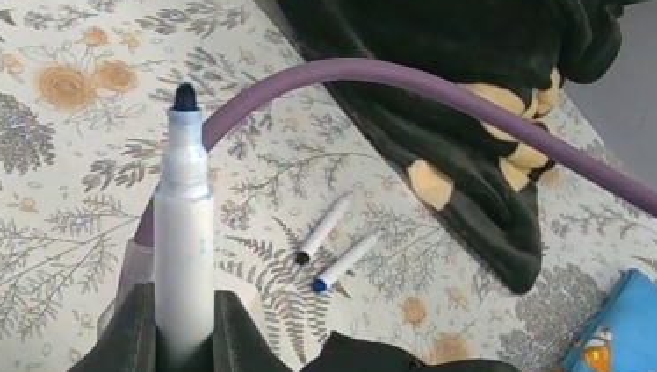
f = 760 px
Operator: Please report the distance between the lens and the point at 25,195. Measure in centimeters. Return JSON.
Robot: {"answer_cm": 44.5}
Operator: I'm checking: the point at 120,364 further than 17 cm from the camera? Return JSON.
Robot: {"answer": false}
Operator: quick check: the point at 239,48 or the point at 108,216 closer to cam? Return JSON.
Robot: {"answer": "point at 108,216"}
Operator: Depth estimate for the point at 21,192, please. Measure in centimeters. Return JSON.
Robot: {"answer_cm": 44.5}
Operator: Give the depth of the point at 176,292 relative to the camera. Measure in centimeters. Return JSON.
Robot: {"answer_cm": 11.0}
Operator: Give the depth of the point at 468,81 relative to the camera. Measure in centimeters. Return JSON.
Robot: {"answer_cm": 63.0}
